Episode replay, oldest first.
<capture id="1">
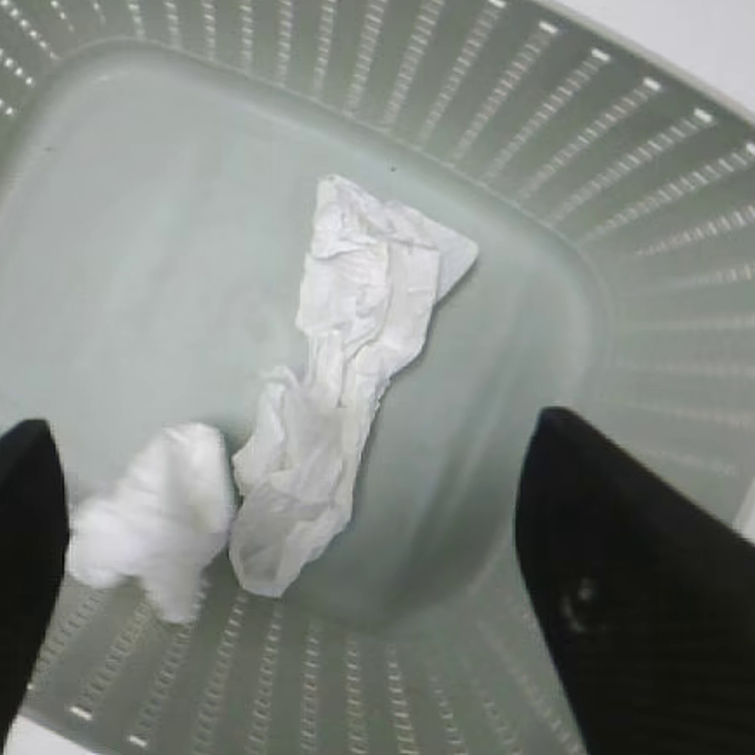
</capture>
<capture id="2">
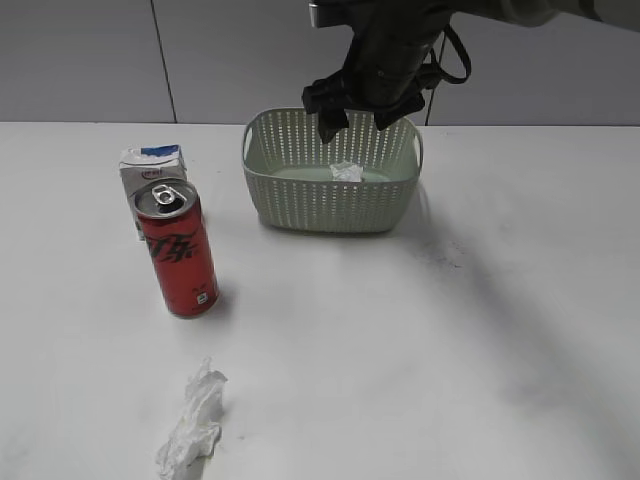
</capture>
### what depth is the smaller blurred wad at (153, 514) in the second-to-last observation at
Approximately 0.22 m

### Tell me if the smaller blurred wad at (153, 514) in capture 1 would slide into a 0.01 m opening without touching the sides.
No

